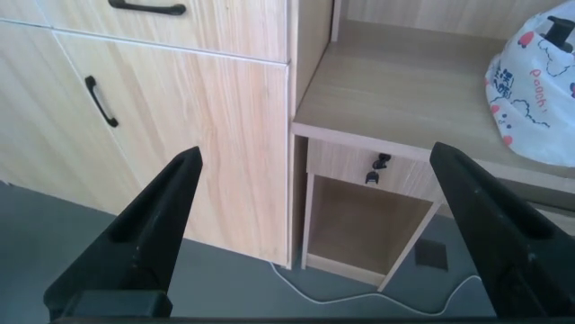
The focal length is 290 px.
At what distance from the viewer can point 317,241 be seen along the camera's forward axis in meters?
0.98

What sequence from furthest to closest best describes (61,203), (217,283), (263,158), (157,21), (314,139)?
1. (61,203)
2. (217,283)
3. (263,158)
4. (314,139)
5. (157,21)

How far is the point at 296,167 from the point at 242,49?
0.28 m

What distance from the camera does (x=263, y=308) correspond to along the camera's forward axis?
0.97m

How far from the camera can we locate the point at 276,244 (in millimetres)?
881

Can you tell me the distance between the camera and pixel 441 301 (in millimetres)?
995

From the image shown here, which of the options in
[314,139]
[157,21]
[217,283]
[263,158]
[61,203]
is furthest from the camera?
[61,203]

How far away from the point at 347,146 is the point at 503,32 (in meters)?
0.53

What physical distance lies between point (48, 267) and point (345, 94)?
1.15m

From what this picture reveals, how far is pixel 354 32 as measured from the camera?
0.74m

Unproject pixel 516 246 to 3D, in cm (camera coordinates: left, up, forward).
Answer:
(-6.1, -1.9, 8.0)

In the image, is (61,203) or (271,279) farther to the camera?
(61,203)

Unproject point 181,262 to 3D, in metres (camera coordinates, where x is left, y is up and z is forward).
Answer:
(0.380, -0.307, 1.041)

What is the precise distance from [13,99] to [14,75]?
0.348ft

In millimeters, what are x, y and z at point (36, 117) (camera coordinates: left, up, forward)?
(641, 149, 738)

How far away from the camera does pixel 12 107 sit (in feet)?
2.42

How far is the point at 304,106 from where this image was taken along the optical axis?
1.822 feet

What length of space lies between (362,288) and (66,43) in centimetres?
103.2

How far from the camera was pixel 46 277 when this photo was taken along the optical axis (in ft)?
3.29

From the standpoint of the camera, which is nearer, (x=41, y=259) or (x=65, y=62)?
(x=65, y=62)

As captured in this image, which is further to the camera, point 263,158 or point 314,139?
point 263,158

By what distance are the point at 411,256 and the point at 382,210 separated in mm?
205

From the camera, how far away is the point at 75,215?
1.14 metres
